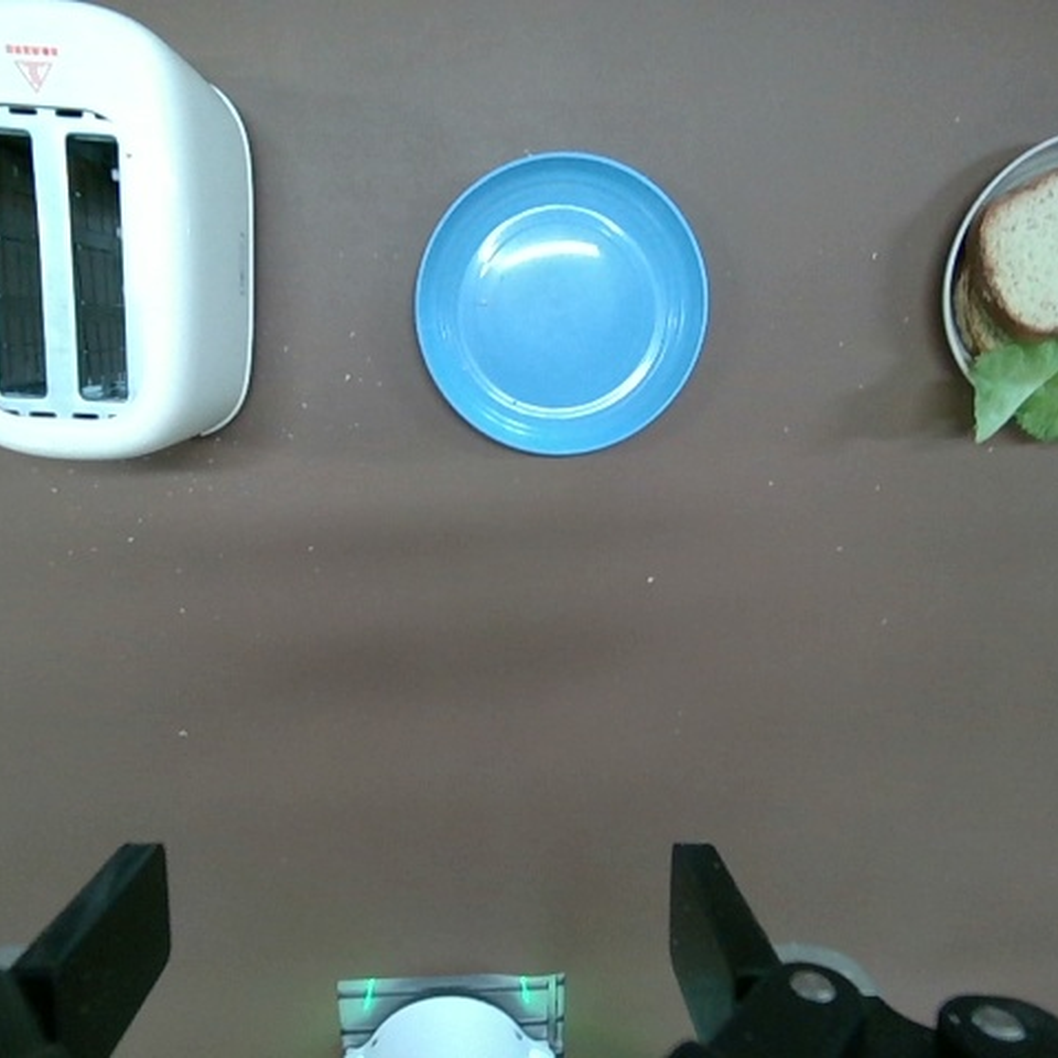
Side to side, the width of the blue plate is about 20 cm.
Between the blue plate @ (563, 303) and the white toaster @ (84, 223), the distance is 30 cm.
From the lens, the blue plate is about 59 cm away.
